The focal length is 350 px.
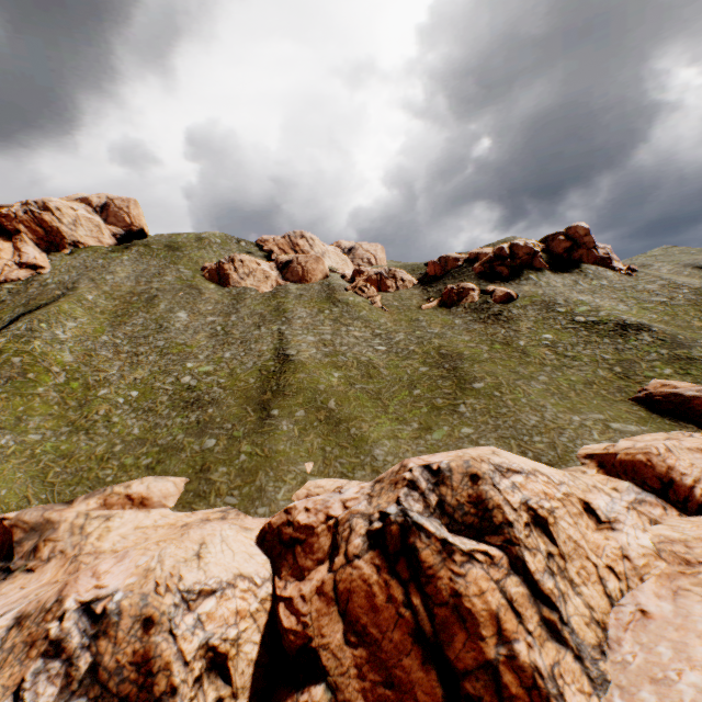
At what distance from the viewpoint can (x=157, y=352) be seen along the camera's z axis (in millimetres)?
47719

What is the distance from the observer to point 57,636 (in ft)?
45.8

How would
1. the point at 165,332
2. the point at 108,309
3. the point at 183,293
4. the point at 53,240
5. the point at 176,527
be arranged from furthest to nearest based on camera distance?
the point at 53,240 > the point at 183,293 > the point at 108,309 > the point at 165,332 > the point at 176,527

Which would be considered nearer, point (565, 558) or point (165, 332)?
point (565, 558)

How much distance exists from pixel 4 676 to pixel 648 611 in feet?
85.3

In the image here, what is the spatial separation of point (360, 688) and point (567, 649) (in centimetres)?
853

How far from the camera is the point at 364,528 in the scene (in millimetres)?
17750

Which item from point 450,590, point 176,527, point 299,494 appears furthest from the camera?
point 299,494

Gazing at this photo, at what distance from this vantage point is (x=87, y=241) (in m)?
75.2

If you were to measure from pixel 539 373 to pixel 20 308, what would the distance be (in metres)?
74.9

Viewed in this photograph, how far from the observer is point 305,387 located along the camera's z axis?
125ft

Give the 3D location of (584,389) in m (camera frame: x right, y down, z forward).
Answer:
(22.45, 3.75, 33.81)

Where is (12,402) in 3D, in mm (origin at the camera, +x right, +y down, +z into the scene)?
(-34857, 5254, 36156)

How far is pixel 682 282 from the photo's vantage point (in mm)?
50656

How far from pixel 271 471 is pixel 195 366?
22.6m

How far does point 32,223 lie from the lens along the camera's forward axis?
6962 centimetres

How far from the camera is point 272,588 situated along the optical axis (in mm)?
18312

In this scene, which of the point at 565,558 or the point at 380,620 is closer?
the point at 380,620

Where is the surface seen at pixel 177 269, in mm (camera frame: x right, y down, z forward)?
(-35972, -16908, 72625)

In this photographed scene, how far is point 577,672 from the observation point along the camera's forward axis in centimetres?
1361

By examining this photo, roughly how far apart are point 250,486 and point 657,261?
3692 inches

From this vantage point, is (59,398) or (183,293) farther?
(183,293)

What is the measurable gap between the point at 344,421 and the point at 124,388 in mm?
27511
